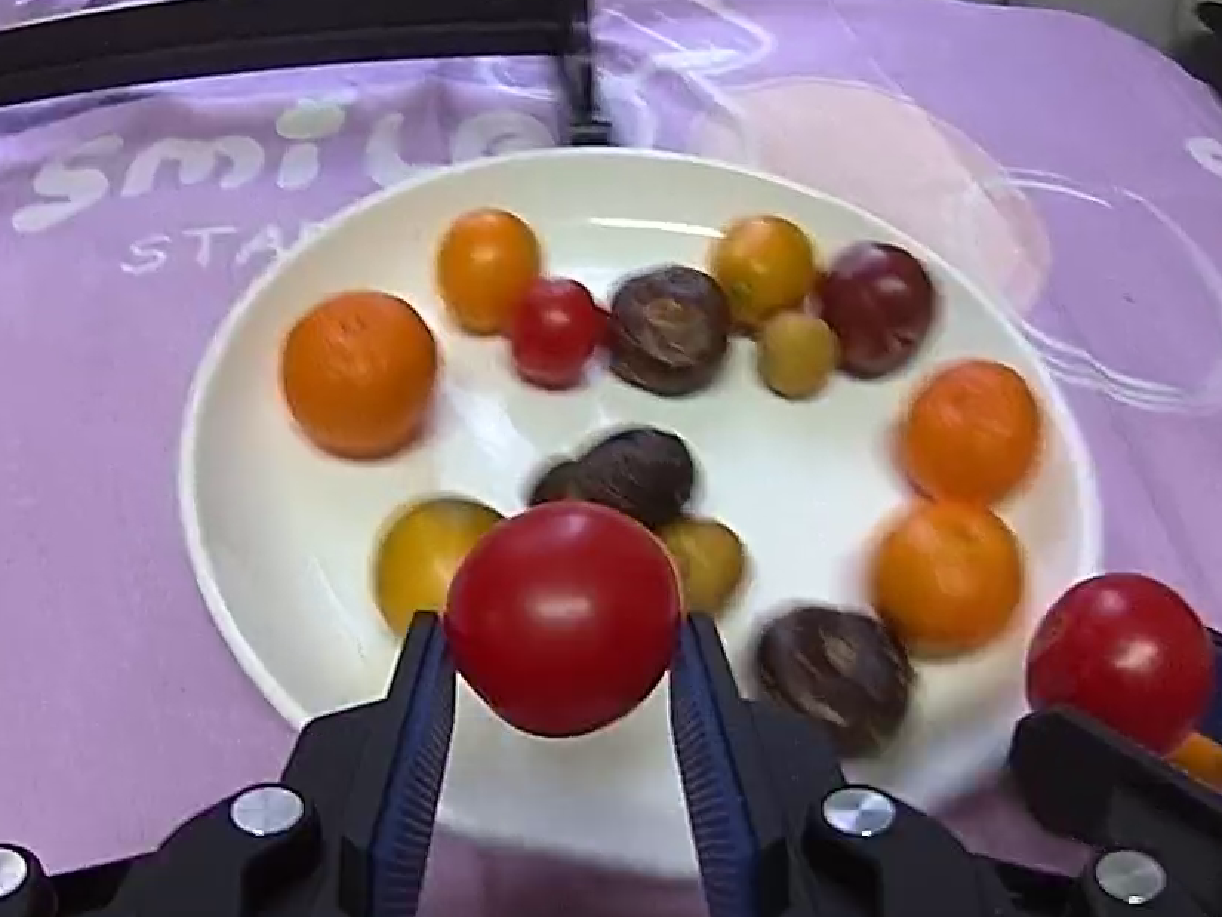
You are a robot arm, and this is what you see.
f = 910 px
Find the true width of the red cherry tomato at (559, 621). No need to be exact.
3 centimeters

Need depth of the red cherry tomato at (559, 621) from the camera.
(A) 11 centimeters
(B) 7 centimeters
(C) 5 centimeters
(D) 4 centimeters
A

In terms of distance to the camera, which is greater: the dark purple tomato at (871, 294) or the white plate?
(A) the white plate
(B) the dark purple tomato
B

